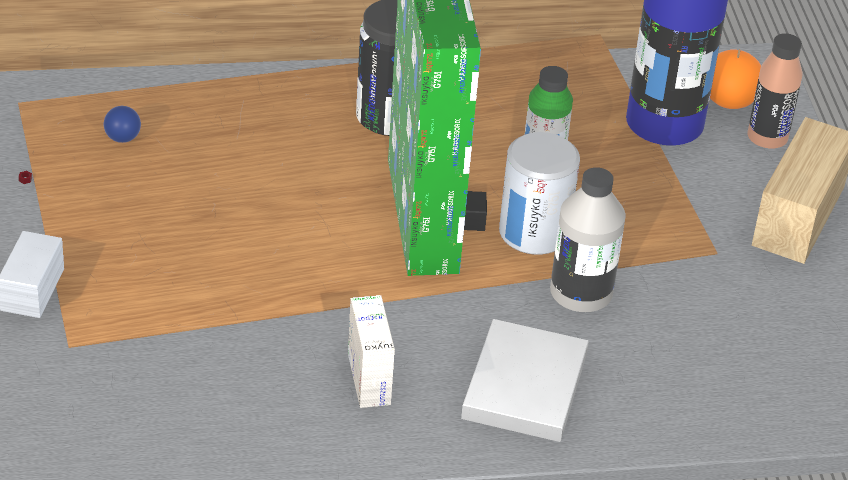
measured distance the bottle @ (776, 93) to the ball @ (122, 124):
0.71 m
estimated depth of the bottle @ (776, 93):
2.34 m
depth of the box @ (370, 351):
2.02 m
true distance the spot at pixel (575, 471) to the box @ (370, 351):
0.22 m
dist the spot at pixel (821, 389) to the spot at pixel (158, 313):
0.66 m
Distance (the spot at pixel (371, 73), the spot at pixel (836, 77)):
1.46 m
